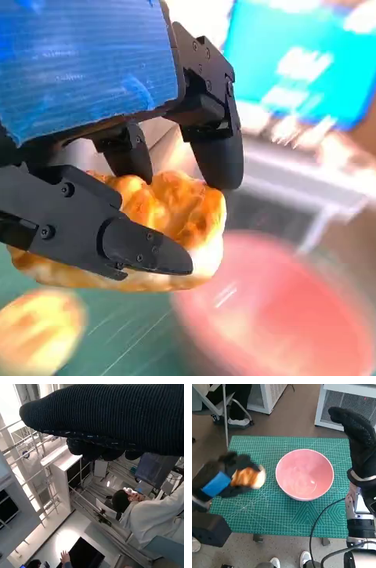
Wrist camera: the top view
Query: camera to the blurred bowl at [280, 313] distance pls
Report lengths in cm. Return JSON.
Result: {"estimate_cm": 37.0}
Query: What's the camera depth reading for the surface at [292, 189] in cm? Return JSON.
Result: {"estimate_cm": 102.3}
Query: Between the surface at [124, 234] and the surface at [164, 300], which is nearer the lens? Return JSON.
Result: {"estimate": "surface at [124, 234]"}
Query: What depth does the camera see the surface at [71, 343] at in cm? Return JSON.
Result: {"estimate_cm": 27.1}
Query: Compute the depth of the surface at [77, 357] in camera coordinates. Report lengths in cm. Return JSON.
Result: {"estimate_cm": 28.7}
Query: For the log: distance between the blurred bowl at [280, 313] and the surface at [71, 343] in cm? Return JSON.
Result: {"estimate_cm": 23.8}
